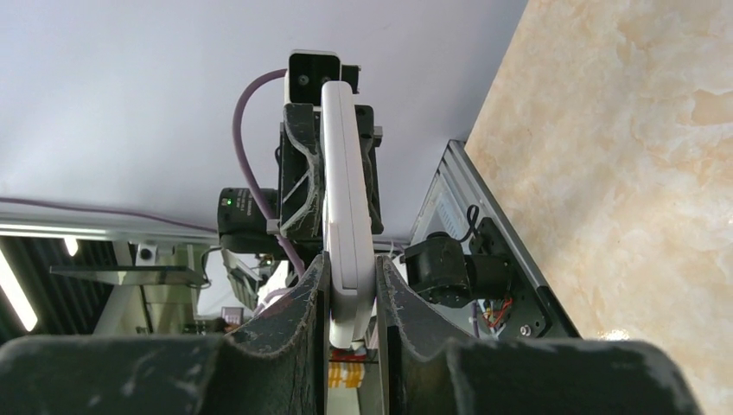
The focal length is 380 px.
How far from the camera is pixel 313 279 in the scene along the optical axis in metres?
0.113

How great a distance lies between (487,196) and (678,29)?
31.5cm

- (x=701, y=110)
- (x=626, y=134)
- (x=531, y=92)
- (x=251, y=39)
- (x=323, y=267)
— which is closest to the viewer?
(x=323, y=267)

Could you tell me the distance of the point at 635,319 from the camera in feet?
1.142

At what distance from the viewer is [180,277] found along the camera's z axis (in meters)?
0.746

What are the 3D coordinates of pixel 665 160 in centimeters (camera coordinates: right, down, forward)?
(26.8, -4.5, 33.1)

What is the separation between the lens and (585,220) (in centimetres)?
41.2

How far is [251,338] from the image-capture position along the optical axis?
0.231ft

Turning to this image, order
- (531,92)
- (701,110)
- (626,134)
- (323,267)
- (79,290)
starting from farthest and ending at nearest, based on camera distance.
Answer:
(79,290) → (531,92) → (626,134) → (701,110) → (323,267)

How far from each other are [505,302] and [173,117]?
1.967ft

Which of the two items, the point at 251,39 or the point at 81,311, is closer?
the point at 251,39

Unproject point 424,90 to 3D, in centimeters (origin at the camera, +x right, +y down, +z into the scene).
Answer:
(10.3, -21.2, 66.1)

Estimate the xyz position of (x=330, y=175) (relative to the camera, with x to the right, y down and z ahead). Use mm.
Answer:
(-15, -15, 160)

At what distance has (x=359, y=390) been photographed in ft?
12.206

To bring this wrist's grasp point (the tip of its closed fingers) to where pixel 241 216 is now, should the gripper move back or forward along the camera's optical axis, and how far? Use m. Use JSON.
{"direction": "forward", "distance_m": 0.174}

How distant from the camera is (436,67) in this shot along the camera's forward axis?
635 millimetres

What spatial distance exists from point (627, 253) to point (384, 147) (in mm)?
462

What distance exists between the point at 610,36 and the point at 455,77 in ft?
0.923

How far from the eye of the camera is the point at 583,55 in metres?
0.429

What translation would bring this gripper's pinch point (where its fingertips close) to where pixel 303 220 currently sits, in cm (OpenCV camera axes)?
(-3.3, -1.4, 7.1)

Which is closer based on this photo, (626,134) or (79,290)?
(626,134)

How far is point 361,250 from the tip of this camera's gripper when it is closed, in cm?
1.4

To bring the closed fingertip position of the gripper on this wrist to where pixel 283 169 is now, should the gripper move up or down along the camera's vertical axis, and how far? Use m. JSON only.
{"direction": "up", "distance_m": 0.049}

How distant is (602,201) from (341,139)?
34.1 cm

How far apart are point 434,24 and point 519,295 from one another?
16.84 inches

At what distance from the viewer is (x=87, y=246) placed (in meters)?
3.525

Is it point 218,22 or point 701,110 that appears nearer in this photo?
point 701,110
